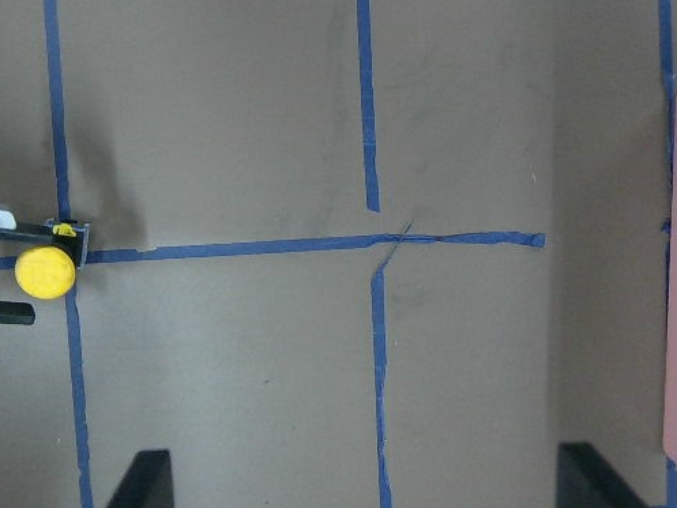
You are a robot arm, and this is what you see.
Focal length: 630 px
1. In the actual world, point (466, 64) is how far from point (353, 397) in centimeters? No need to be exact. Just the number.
28
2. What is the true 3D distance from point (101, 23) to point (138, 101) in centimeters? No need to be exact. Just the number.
7
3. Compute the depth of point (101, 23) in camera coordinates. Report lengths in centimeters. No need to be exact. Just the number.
48
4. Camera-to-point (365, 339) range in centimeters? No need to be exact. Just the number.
51
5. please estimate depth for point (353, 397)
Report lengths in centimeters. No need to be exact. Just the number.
52
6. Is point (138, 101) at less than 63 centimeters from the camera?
yes
